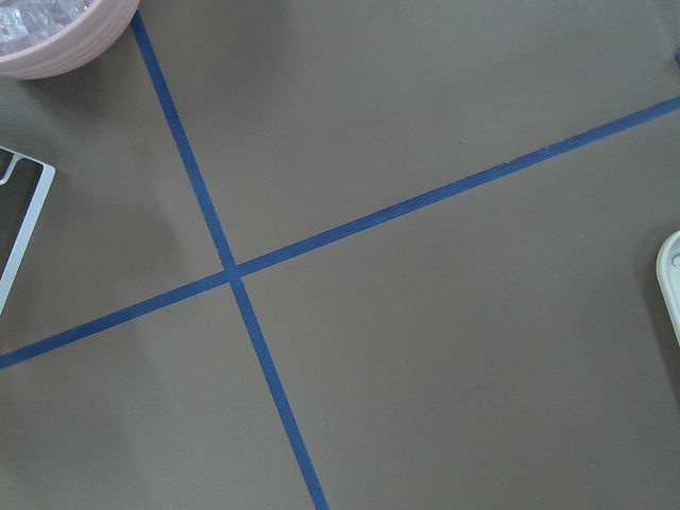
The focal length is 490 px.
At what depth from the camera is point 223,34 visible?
0.386 m

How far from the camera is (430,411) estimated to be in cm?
38.1

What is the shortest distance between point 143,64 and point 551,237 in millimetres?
346

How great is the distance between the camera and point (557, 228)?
1.276 ft

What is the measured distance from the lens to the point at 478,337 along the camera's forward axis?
38.4 cm

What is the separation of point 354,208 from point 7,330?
27.9 cm

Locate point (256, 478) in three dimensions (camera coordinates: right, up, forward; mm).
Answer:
(-64, -168, 375)

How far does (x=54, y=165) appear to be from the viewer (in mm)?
378

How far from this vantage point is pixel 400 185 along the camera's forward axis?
0.386 m

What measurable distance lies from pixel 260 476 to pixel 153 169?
249 millimetres

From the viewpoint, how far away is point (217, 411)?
14.79 inches

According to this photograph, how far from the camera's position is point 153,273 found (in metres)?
0.378

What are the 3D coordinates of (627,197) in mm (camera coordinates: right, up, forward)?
(228, 48, 392)

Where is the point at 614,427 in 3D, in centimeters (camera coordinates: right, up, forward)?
(21.4, -13.3, 38.5)

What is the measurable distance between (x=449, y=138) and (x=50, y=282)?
327 millimetres

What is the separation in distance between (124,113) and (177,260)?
12.1 centimetres

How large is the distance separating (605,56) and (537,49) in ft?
0.183

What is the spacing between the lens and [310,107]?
386 mm
